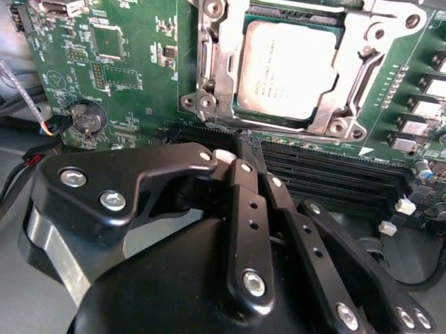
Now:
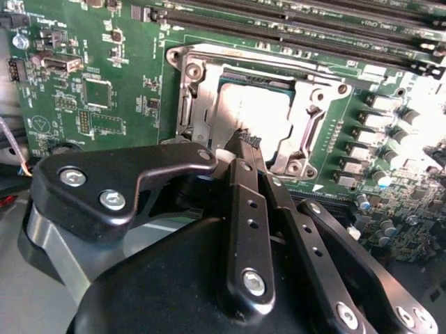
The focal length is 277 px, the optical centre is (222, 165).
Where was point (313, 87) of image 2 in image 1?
[370, 21]
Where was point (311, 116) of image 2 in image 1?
[364, 61]
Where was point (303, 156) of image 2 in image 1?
[350, 114]
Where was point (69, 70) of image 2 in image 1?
[71, 14]
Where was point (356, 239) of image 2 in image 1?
[409, 213]
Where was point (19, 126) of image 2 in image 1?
[37, 82]
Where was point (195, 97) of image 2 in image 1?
[216, 41]
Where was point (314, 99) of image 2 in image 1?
[370, 38]
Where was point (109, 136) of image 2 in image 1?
[125, 92]
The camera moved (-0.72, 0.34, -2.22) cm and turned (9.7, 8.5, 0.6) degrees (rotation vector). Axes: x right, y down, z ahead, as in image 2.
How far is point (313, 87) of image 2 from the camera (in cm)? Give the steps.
Same point in image 1: (370, 21)
Lens distortion: small
Corrected for the turn = (370, 21) rotated by (-9.7, -8.5, -0.6) degrees = (312, 82)
Parallax in y = 82 - 87 = -5 px, too small to triangulate
Estimated depth ≈ 14.8 cm
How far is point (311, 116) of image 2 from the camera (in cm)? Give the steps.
Same point in image 1: (364, 61)
Lens distortion: small
Corrected for the turn = (364, 61) rotated by (-9.7, -8.5, -0.6) degrees = (310, 115)
Parallax in x = 310 - 311 = -1 px, too small to triangulate
Estimated depth ≈ 15.7 cm
